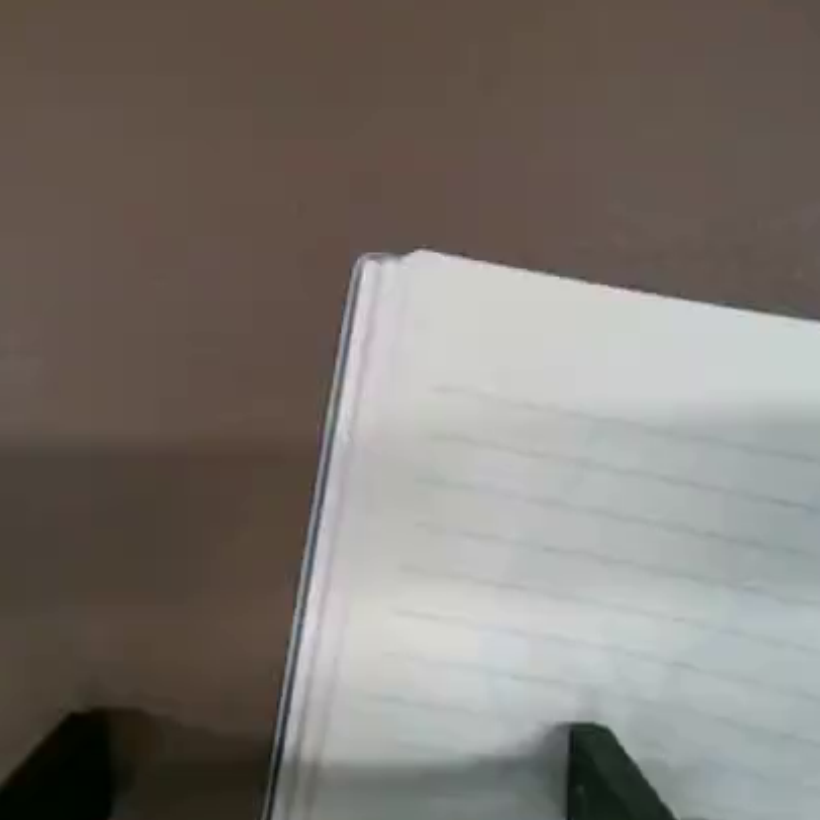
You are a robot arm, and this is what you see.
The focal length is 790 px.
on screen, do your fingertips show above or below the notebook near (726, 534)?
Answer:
below
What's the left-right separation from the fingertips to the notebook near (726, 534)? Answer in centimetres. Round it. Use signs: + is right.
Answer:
7
